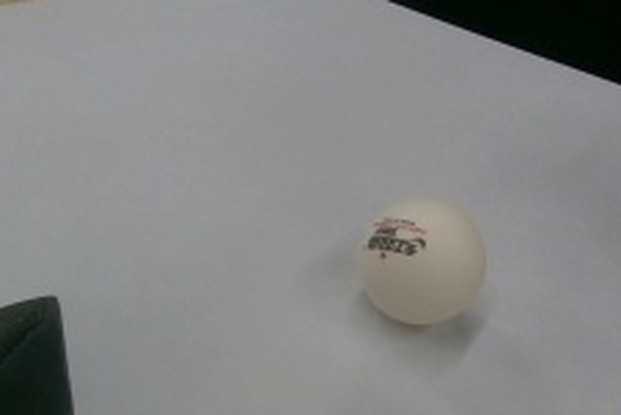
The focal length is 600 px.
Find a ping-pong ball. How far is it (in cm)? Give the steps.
Location: (424, 251)
Edges: (361, 263), (484, 263)
Apparent size = 484 - 361 = 123 px
Actual size ≈ 3.7 cm
Depth = focal length · actual size / apparent size = 600 · 3.7 / 123 = 18.0 cm
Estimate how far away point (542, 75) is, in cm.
38.9
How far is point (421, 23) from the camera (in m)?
0.436
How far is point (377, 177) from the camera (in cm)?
26.7
